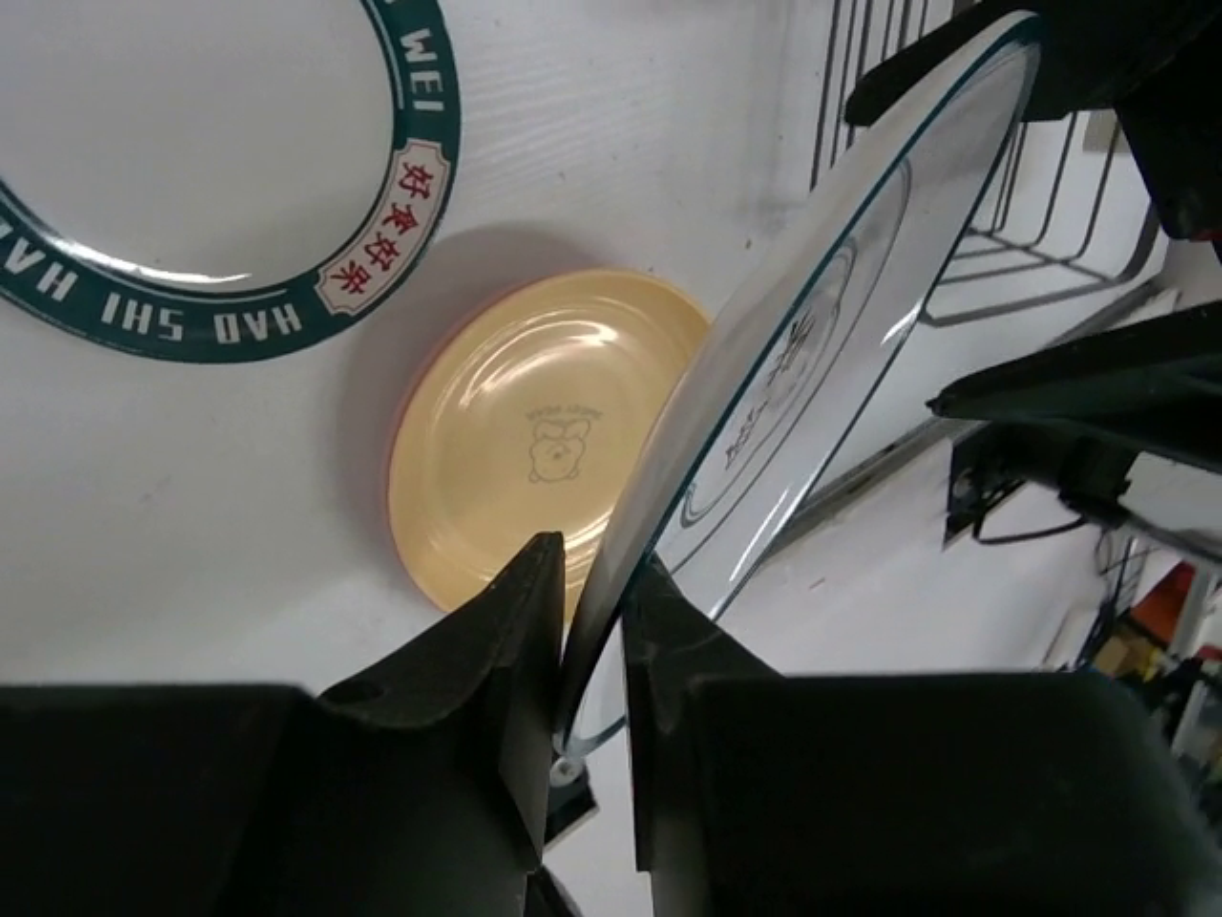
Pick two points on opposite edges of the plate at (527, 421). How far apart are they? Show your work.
Actual size ≈ 18.3 cm
Edge pixels: (441, 609), (603, 269)
Apparent size = √((603 − 441)² + (609 − 269)²) = 377 px
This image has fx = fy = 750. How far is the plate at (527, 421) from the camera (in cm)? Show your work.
Depth = focal length × actual size / apparent size = 750 × 18.3 / 377 = 36.4 cm
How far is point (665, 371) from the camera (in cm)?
40.9
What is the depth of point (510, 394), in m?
0.364
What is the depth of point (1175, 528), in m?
0.552
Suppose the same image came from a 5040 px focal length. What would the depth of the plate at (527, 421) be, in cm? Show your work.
Depth = focal length × actual size / apparent size = 5040 × 18.3 / 377 = 244.6 cm
